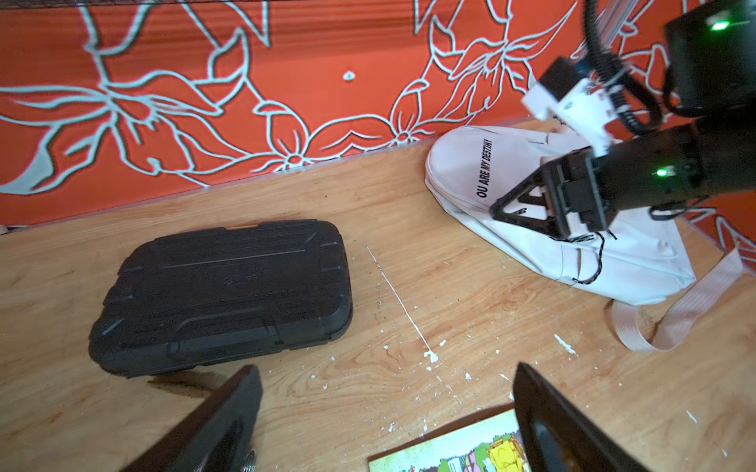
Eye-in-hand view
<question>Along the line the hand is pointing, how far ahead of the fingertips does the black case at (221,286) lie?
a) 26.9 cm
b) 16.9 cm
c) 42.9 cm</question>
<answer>b</answer>
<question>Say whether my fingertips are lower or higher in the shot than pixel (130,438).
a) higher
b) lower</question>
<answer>a</answer>
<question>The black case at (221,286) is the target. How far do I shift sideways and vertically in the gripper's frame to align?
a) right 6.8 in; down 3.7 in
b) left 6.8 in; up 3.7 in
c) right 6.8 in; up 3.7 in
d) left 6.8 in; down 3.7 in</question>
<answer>d</answer>
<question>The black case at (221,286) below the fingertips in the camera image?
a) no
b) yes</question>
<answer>a</answer>
